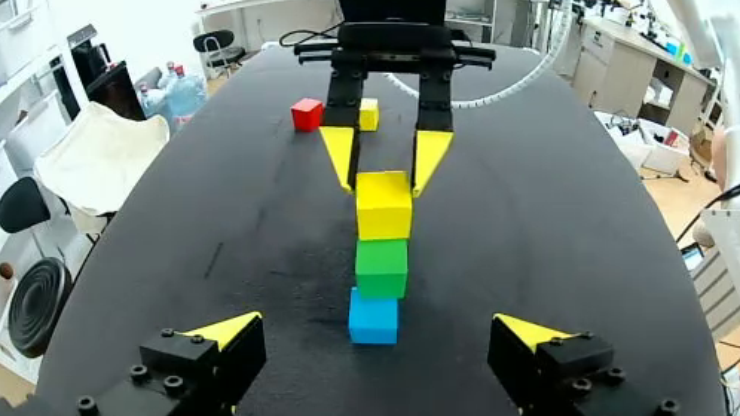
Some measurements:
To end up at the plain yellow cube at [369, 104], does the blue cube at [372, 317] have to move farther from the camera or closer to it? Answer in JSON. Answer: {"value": "farther"}
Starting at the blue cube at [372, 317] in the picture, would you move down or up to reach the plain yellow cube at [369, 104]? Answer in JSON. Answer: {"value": "up"}
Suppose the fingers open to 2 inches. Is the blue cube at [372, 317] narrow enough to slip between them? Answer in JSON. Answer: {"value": true}
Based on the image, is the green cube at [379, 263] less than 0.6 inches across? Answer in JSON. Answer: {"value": false}
